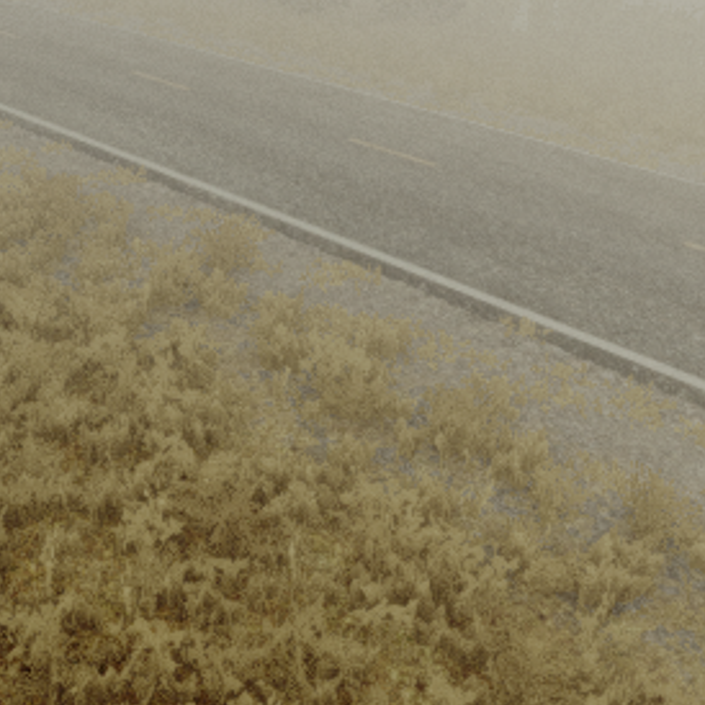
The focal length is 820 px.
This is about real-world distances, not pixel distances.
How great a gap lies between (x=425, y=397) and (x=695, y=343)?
11.4 ft

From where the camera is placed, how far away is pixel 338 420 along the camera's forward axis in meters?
7.94

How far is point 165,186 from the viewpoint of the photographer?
41.0 feet

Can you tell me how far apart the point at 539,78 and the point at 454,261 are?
38.3 feet

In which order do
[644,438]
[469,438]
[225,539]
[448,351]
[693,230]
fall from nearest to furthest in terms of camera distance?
[225,539], [469,438], [644,438], [448,351], [693,230]

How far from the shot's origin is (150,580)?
18.8ft

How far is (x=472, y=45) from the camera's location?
2413cm

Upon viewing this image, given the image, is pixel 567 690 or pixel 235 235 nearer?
pixel 567 690

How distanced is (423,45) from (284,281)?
15.7 meters

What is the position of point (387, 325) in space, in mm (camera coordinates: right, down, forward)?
(343, -308, 9174)

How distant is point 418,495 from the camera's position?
7.02 m

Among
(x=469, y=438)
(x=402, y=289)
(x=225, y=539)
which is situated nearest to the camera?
(x=225, y=539)

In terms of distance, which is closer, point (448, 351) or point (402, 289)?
point (448, 351)

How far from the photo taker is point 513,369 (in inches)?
363

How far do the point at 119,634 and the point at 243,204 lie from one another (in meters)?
7.55

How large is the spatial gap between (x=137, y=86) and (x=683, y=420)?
12.6m

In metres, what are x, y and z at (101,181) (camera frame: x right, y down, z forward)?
(-3.95, -2.69, 12.43)

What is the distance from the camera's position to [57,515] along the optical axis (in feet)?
21.3

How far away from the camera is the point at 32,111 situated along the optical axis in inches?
572

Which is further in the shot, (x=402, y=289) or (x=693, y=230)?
(x=693, y=230)

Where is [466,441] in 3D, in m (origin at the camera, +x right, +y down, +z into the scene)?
(0.97, 0.77, 7.46)

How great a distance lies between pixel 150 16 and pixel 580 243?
17.3 metres

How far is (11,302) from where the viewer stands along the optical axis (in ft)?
27.0
